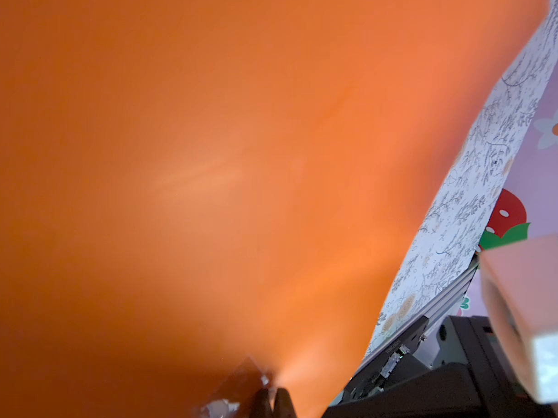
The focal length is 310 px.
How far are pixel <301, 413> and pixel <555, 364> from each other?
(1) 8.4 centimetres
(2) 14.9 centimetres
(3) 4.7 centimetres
1
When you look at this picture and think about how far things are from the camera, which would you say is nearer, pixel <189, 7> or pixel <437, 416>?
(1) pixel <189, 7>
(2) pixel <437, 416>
1
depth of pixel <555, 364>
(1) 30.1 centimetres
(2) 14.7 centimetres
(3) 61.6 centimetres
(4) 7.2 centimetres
4
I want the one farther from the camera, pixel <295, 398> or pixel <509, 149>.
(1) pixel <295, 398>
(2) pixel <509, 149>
2
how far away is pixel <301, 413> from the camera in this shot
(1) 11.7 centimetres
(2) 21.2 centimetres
1
